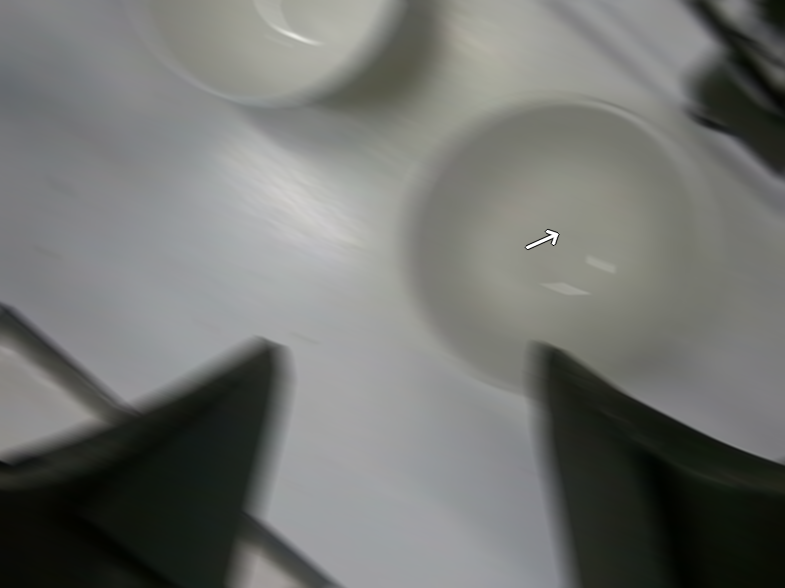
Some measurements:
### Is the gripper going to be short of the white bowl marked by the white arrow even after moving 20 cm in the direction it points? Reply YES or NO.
NO

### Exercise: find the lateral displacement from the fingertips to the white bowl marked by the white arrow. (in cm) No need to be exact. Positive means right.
7

